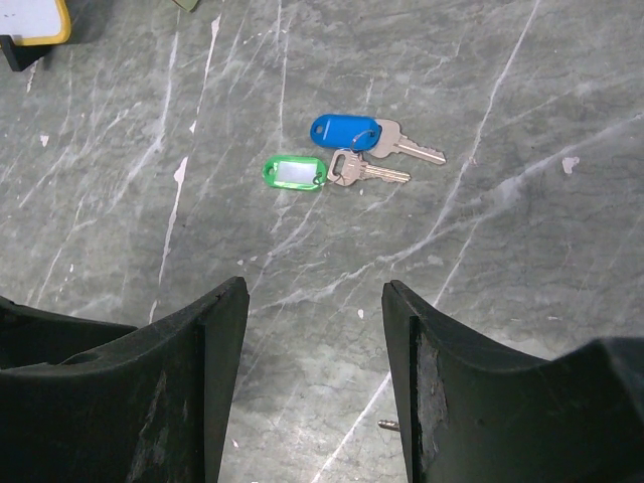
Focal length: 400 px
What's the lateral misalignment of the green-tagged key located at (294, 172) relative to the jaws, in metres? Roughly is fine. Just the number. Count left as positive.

+0.02

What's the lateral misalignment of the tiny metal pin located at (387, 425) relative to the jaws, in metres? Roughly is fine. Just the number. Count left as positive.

-0.04

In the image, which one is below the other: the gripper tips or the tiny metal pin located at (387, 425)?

the tiny metal pin located at (387, 425)

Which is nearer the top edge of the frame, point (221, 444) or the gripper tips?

the gripper tips

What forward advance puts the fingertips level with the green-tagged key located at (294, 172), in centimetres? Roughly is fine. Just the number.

12

